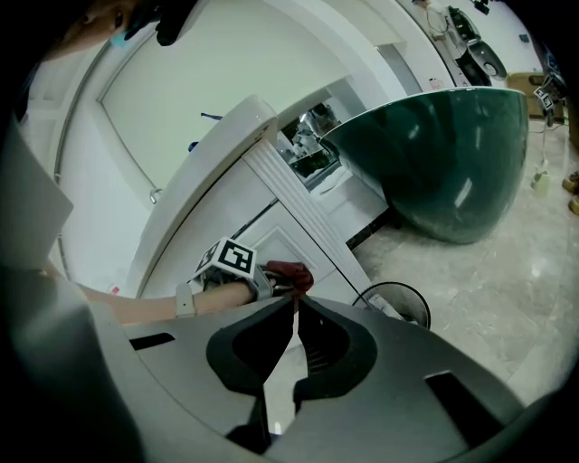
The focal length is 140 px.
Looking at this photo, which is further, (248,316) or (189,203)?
(189,203)

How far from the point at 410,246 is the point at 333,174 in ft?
1.990

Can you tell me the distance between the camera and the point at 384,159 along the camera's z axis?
0.277 meters

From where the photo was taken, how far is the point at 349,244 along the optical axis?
2.657ft

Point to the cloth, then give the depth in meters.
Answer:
(291,273), 0.277 meters

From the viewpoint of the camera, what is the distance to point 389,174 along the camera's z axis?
12.15 inches

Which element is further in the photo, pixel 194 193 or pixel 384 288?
pixel 384 288

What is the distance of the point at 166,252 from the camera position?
229mm

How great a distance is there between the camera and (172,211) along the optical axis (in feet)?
0.545

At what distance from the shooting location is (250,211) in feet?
0.738

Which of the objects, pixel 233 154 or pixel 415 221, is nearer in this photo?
pixel 233 154

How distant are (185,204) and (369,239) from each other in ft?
2.928

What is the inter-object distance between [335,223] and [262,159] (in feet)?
2.025

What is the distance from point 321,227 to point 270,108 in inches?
8.20

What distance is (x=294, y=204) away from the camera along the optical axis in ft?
0.765

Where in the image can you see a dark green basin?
(443,155)

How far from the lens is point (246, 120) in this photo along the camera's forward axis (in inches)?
5.46

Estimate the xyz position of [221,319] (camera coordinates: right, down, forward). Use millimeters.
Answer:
(-41, 52, 65)

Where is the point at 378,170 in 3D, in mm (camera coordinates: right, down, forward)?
(235, -163, 321)
